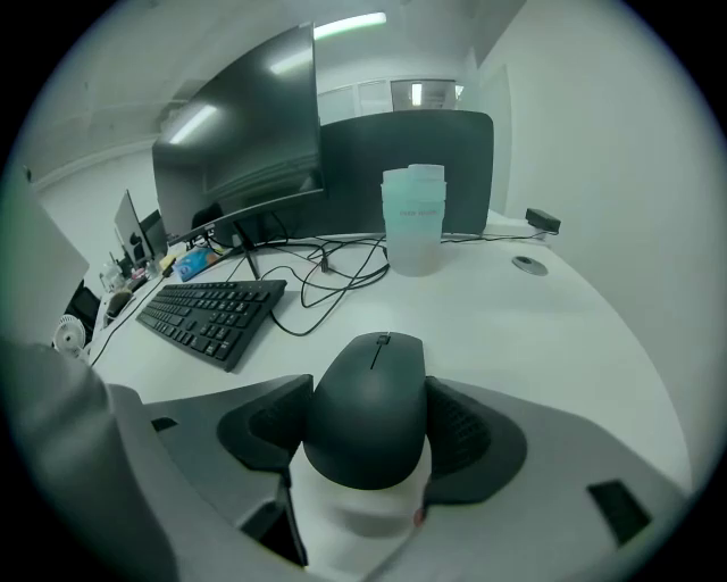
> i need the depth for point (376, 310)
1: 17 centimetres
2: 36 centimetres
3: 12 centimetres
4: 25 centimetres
4
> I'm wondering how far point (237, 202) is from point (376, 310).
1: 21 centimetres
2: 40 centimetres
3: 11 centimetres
2
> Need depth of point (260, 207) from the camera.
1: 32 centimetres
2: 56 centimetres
1
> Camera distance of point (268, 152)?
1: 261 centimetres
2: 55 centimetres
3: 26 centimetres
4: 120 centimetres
3
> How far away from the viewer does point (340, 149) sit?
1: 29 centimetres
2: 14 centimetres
1
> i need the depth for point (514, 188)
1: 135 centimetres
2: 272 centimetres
1
